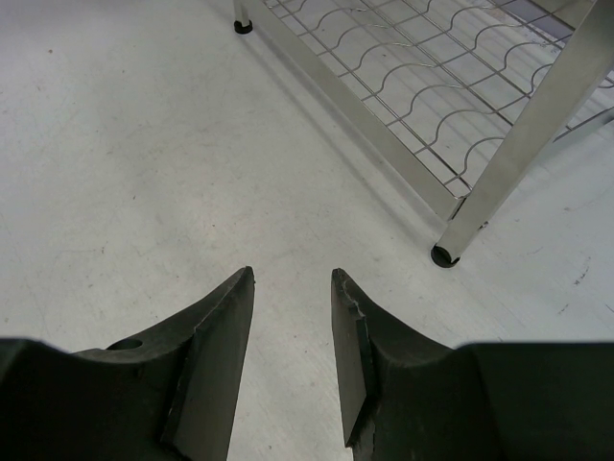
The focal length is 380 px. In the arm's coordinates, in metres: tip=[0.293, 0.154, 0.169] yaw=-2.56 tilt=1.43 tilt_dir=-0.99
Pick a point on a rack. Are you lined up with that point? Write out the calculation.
Rack: pixel (453, 85)
Spot straight below the gripper: (296, 365)
Error right in the image: about 0.171 m
Error up in the image: about 0.300 m
Image right, in the arm's axes = (cos(yaw), sin(yaw)) = (cos(-2.56), sin(-2.56)) = (-0.836, -0.549)
Image up, in the arm's axes = (-sin(yaw), cos(yaw)) = (0.549, -0.836)
Move = error right * image right + error up * image up = 0.171 * (-0.836, -0.549) + 0.300 * (0.549, -0.836) = (0.022, -0.345) m
New position = tip + move = (0.293, 0.154) + (0.022, -0.345) = (0.315, -0.191) m
Distance to move = sqrt(0.022^2 + (-0.345)^2) = 0.346 m
Lined up (within 0.02 m)? 0.346 >= 0.02, so no
